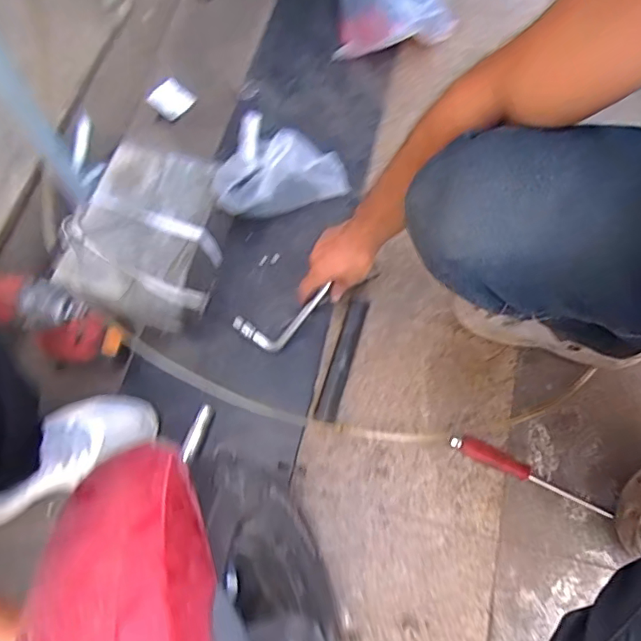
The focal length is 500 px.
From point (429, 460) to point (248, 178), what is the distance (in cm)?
47.6

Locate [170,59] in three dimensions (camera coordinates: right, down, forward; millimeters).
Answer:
(-293, -509, 971)

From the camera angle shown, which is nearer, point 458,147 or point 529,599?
point 458,147

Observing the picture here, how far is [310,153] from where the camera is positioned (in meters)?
0.74

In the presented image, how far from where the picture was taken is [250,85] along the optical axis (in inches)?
38.99

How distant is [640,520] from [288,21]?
1.12 meters

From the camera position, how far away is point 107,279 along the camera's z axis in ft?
2.40

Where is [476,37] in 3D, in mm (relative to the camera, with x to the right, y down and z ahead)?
(326, -590, 1032)

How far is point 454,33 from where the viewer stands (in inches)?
39.65

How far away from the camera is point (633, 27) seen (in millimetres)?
283

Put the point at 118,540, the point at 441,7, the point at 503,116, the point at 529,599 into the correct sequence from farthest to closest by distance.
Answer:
the point at 441,7 → the point at 529,599 → the point at 503,116 → the point at 118,540

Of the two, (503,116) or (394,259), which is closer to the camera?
(503,116)

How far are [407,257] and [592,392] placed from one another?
35.1 cm

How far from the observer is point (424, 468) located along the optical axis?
72.5cm

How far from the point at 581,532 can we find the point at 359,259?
481mm

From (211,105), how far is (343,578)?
90.5 centimetres

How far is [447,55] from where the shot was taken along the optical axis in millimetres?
1009

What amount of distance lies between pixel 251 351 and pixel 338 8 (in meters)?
0.76

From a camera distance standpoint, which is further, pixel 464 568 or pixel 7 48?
pixel 7 48

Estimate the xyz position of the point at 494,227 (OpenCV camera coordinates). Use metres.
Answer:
(0.124, -0.067, 0.355)

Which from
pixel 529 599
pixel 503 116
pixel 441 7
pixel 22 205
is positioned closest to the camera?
pixel 503 116

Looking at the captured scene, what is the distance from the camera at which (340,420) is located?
2.436 ft

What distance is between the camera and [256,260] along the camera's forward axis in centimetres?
86.3
